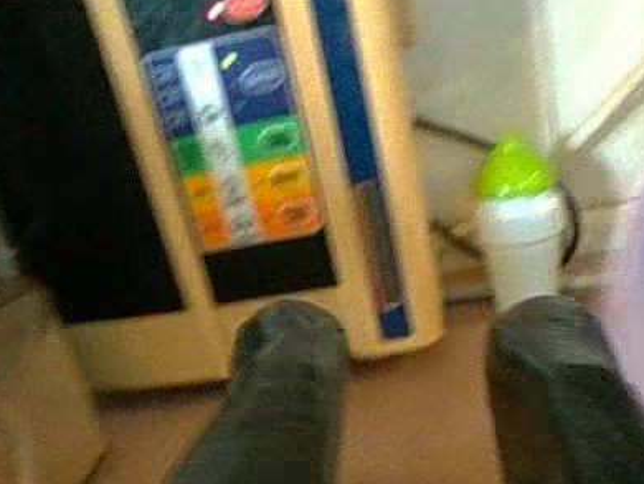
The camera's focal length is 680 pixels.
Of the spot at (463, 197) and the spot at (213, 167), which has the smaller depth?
spot at (213, 167)
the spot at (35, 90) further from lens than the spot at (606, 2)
No
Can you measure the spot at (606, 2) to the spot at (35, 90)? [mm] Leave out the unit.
354
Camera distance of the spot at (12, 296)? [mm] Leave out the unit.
299
